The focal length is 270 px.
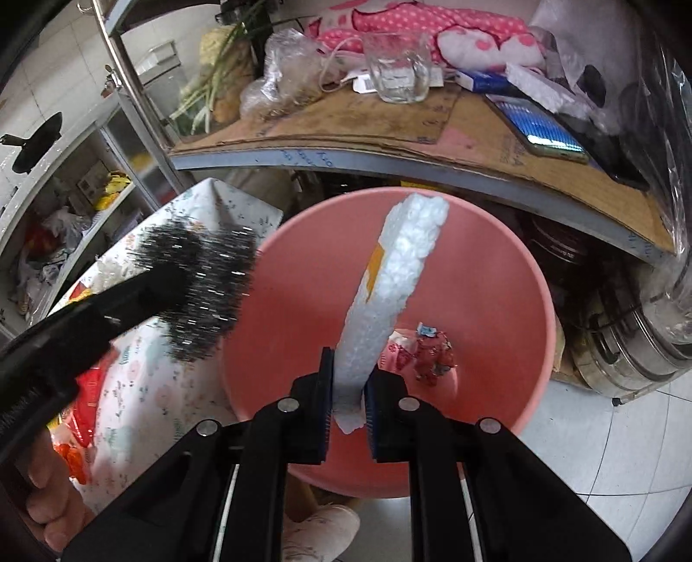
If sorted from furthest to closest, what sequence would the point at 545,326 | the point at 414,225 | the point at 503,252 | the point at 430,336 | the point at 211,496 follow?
1. the point at 430,336
2. the point at 503,252
3. the point at 545,326
4. the point at 414,225
5. the point at 211,496

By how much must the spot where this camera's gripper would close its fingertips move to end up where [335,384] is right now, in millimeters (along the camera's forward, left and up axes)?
(-31, 6, -1)

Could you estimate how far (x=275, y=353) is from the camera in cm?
20.9

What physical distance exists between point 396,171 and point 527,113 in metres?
0.18

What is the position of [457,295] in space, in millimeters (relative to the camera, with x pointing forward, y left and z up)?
(254, -112, -10)

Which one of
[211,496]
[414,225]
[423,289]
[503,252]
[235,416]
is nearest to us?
[211,496]

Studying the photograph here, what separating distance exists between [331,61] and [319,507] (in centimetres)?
53.2

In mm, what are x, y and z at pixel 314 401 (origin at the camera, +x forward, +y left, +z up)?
(81, 11, -38)

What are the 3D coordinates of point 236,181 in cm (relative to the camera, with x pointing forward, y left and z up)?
(53.1, 24.9, 23.5)

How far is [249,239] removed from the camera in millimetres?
107

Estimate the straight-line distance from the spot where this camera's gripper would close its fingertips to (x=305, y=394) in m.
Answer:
0.05

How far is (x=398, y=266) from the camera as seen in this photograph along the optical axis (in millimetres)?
76

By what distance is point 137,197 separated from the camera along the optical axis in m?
0.80

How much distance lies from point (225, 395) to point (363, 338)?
5.01 inches

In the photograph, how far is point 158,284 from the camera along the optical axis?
8.7cm

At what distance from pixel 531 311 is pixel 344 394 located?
0.440ft

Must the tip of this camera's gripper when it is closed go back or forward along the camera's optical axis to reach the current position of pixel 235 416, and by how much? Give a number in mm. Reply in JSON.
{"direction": "forward", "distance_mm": 23}

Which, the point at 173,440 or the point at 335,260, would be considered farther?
the point at 335,260

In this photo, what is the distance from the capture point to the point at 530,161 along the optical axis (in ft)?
0.56

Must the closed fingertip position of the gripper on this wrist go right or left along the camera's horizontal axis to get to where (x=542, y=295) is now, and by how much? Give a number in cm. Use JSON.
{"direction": "right", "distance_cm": 12.2}

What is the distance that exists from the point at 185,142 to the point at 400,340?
53.1 cm

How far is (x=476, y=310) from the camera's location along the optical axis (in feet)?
0.77

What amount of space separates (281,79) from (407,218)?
1.053 feet

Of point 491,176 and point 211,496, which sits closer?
point 211,496

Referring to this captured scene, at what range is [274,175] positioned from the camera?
579 mm

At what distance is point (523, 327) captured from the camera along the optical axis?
154 millimetres

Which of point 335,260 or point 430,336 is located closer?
point 335,260
